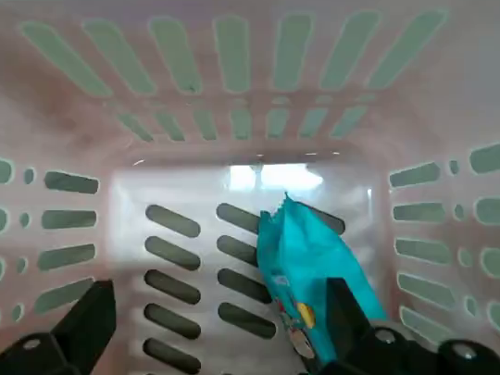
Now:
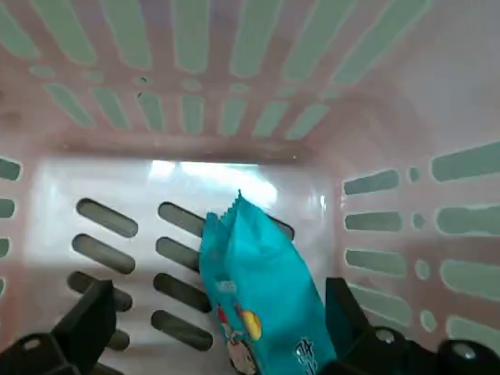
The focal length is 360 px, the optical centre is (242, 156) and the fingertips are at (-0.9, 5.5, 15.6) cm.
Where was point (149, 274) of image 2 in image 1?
[213, 270]
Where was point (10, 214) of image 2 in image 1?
[93, 223]
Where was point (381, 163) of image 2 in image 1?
[422, 156]
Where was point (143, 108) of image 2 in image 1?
[197, 124]
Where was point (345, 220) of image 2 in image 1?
[393, 211]
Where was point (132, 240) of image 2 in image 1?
[196, 239]
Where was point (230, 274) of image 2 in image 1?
[283, 269]
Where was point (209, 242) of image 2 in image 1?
[264, 239]
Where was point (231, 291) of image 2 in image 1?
[286, 284]
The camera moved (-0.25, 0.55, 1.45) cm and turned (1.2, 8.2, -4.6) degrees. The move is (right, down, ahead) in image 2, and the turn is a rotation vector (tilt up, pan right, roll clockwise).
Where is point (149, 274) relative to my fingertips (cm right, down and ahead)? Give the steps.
Match in image 1: (213, 270)
Lens distortion: small
Corrected for the turn = (213, 270) rotated by (-1.2, -8.2, 4.6) degrees = (150, 276)
Parallax in y = 276 − 274 = 2 px, too small to triangulate
Depth by eye ≈ 18.3 cm
Right of the camera = (x − centre x) × depth ÷ focal length = (149 − 242) × 18.3 ÷ 360 = -4.7 cm
Down from the camera = (y − centre y) × depth ÷ focal length = (274 − 156) × 18.3 ÷ 360 = 6.0 cm
Offset = (right, down, depth) − fingertips = (-4.7, 6.0, 18.3) − (-0.9, 5.5, 15.6) = (-3.8, 0.5, 2.7) cm
If I closed now, would that point be between the fingertips? no
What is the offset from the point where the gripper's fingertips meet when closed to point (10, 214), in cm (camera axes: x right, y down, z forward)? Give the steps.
Match in image 1: (93, 223)
Lens distortion: small, but the shift is too small to rely on once the turn is undone
Depth by eye ≈ 16.3 cm
Right of the camera = (x − centre x) × depth ÷ focal length = (10 − 242) × 16.3 ÷ 360 = -10.5 cm
Down from the camera = (y − centre y) × depth ÷ focal length = (214 − 156) × 16.3 ÷ 360 = 2.6 cm
Offset = (right, down, depth) − fingertips = (-10.5, 2.6, 16.3) − (-0.9, 5.5, 15.6) = (-9.6, -2.9, 0.7) cm
If I closed now, would that point be between the fingertips? no
